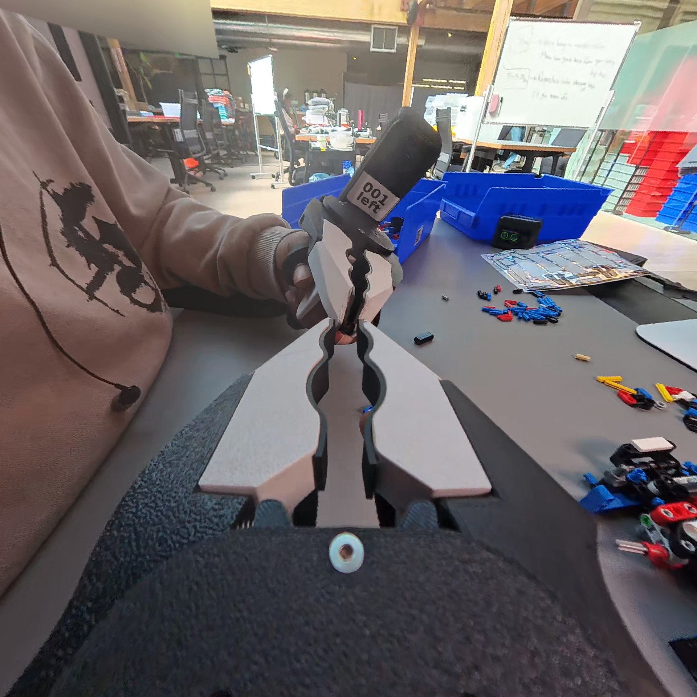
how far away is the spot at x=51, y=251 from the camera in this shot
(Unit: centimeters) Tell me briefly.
The depth is 20.1 centimetres.
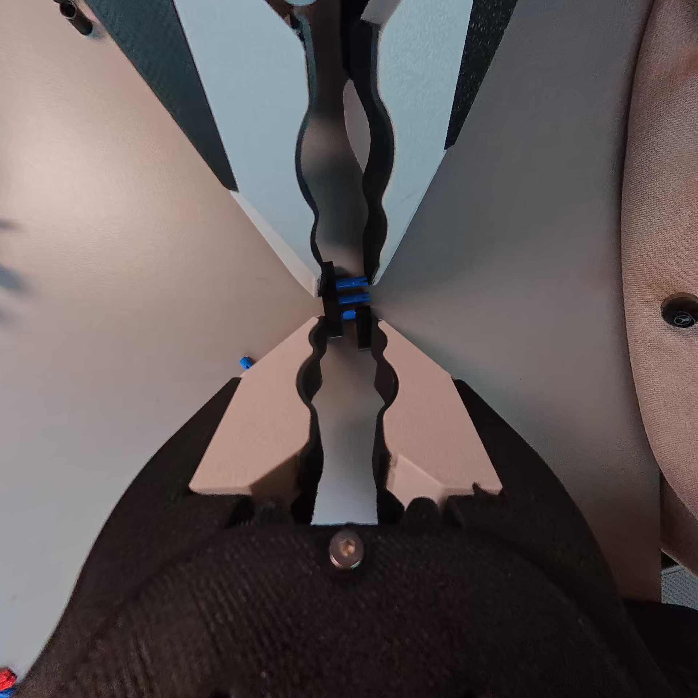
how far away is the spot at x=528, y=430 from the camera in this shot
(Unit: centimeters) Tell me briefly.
The depth is 16.8 centimetres.
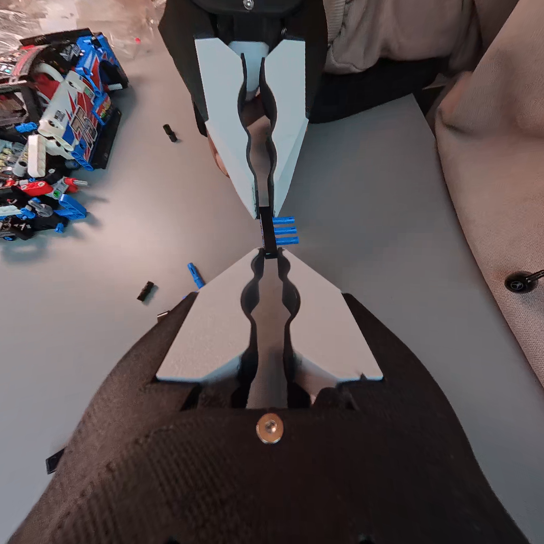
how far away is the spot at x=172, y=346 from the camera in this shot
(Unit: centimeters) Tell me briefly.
The depth is 7.3 centimetres.
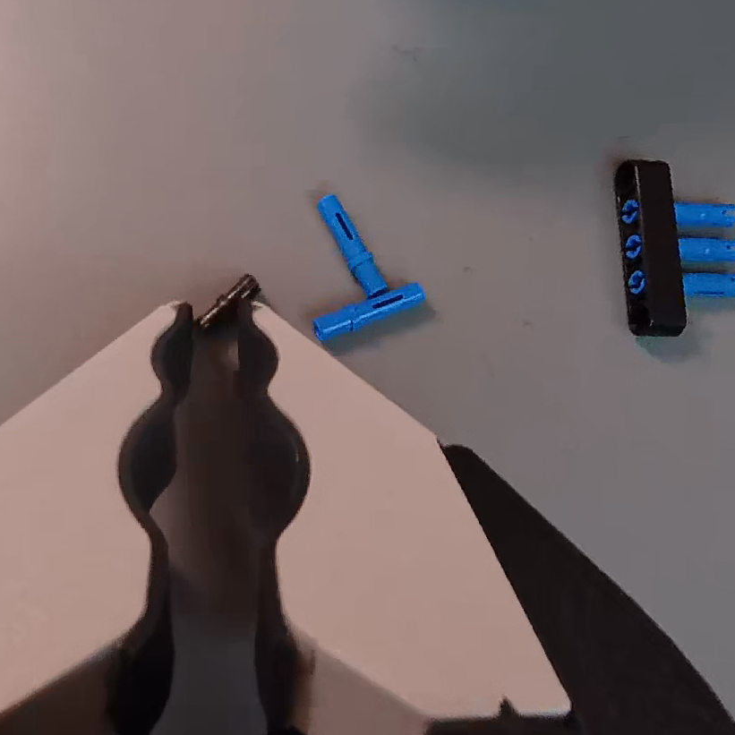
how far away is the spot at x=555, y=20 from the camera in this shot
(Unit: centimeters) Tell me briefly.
The depth is 18.4 centimetres.
